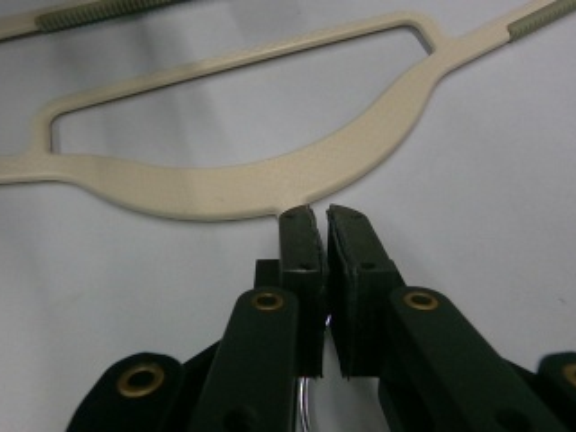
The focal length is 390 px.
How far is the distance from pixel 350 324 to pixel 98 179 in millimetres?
92

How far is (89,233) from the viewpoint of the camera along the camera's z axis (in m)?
0.118

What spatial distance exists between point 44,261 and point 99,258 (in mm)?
17

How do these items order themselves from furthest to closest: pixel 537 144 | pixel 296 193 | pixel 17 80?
1. pixel 17 80
2. pixel 537 144
3. pixel 296 193

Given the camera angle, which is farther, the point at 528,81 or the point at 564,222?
the point at 528,81

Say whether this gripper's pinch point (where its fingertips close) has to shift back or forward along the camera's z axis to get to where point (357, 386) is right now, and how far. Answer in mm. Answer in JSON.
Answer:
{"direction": "back", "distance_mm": 23}

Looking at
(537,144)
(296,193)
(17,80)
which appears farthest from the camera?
(17,80)

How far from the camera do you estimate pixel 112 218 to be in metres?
0.120

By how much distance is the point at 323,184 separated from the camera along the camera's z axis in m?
0.106

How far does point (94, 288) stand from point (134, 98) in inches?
2.86

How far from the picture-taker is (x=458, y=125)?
5.20 inches

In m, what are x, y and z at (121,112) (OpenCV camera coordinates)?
(-0.060, -0.037, 0.140)

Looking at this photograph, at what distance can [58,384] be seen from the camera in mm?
98

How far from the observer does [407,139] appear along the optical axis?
13.0 cm

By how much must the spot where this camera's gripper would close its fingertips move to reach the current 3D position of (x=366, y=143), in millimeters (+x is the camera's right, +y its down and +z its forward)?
(17, -30, 15)

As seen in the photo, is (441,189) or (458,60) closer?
(441,189)

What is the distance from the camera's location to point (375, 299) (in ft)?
0.237

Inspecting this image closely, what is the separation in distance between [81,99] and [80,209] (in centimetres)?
4.7

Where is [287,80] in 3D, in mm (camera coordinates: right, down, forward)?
(0, -50, 145)

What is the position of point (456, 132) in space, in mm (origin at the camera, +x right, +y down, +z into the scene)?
(56, -28, 131)

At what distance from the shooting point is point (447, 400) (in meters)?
0.050

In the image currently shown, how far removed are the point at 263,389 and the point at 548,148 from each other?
12.4 centimetres

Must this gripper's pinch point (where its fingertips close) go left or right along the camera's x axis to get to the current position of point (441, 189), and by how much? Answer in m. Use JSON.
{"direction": "right", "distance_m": 0.039}

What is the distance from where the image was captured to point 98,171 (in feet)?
0.406

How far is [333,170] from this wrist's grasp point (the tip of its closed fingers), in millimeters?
24

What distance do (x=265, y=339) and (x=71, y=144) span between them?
0.112 meters

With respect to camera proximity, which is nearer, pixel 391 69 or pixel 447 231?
pixel 447 231
